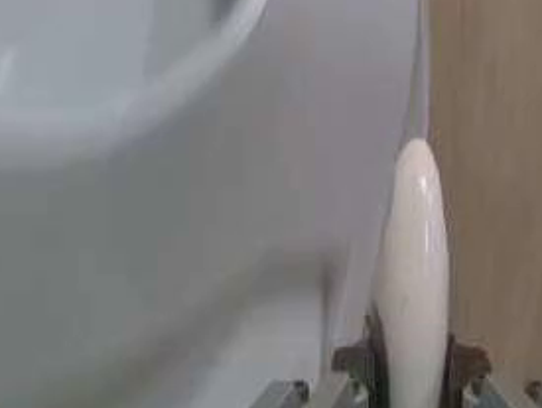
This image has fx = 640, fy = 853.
distance camera to the surface at (x=172, y=223) (mm): 229
the surface at (x=460, y=0) camera distance (mm): 640
nearest to cam (the surface at (x=87, y=221)|the surface at (x=300, y=69)): surface at (x=87, y=221)
camera depth of the surface at (x=383, y=154) (mm): 298
depth at the surface at (x=50, y=166) (mm): 191
lens-to-surface at (x=468, y=89) distance (mm): 634
the surface at (x=172, y=223) / the surface at (x=300, y=69) distance (mm): 68
